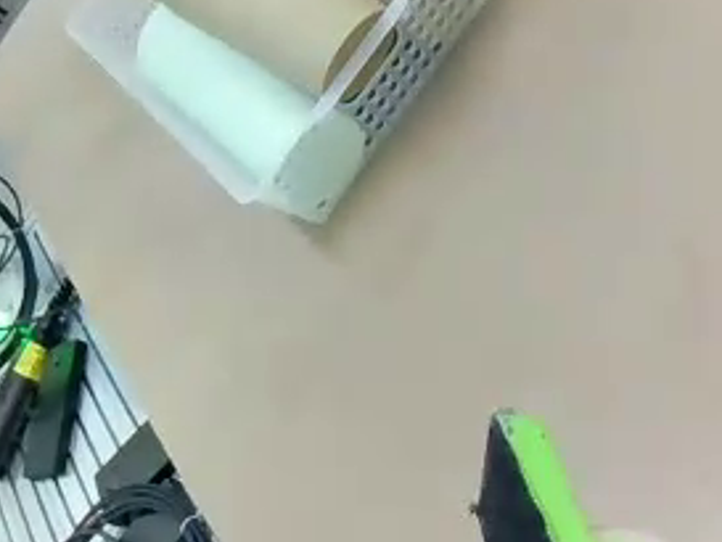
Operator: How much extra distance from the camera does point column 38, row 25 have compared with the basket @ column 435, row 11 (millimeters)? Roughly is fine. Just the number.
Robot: 545
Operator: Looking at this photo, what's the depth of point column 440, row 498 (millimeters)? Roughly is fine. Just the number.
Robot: 462
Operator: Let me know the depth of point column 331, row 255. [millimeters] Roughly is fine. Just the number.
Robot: 583
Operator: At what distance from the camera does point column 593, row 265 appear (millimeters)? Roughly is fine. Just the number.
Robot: 457
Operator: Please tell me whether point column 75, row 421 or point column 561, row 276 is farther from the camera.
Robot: point column 75, row 421
